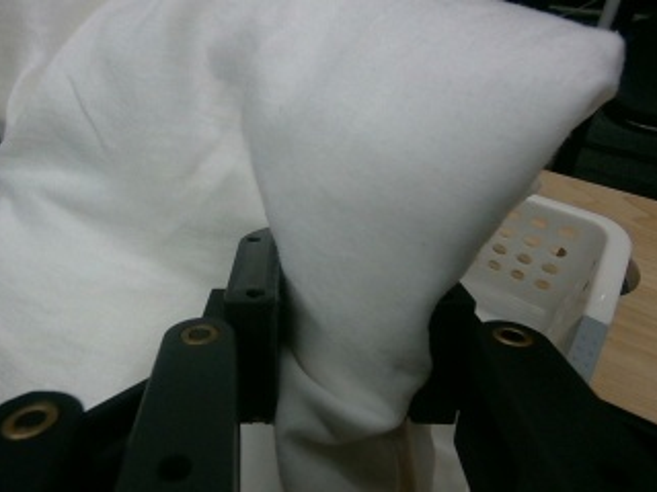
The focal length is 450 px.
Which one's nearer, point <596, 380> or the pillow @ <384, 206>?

The pillow @ <384, 206>.

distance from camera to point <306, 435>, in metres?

0.079 metres.

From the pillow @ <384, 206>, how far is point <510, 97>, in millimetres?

23 millimetres.

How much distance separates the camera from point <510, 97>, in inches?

2.4 inches.

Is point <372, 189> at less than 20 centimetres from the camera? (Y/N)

Y.

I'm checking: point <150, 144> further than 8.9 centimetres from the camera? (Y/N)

Y.

